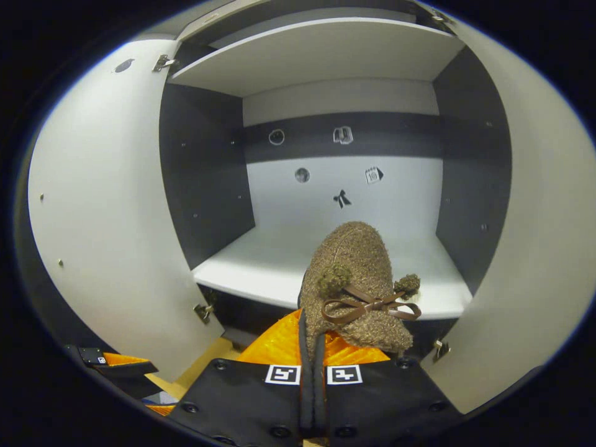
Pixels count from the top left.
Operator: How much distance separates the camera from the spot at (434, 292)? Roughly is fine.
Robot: roughly 21 centimeters
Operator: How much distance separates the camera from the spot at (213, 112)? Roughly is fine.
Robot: roughly 36 centimeters
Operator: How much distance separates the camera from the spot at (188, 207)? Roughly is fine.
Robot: roughly 33 centimeters
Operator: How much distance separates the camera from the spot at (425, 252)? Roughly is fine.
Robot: roughly 31 centimeters
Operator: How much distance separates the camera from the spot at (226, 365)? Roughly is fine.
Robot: roughly 6 centimeters
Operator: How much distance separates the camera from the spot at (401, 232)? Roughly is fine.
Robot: roughly 42 centimeters
